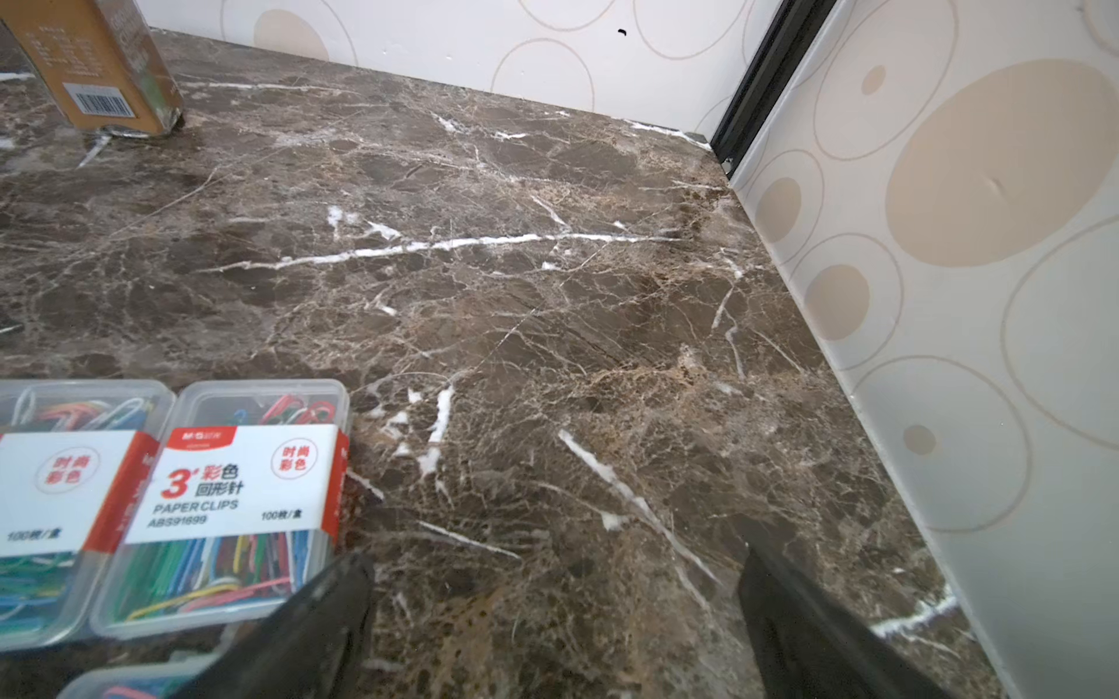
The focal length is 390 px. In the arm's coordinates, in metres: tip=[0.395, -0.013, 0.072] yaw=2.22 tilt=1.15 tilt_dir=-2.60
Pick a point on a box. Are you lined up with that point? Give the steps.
Box: pixel (137, 95)
Going straight down, the gripper lands at: (523, 605)
Error right in the picture ≈ -0.224 m
Error up in the picture ≈ 0.205 m
Picture right, in the arm's axes = (cos(yaw), sin(yaw)) = (cos(2.22), sin(2.22)) = (-0.605, 0.797)
Picture up, in the arm's axes = (-sin(yaw), cos(yaw)) = (-0.797, -0.605)
Move = error right × picture right + error up × picture up = -0.224 × (-0.605, 0.797) + 0.205 × (-0.797, -0.605) = (-0.028, -0.303) m
Target = tip + move = (0.395, -0.013) + (-0.028, -0.303) = (0.367, -0.316) m
Length of the move = √((-0.028)² + (-0.303)²) = 0.304 m
Lined up (within 0.02 m)? 0.304 ≥ 0.02, so no
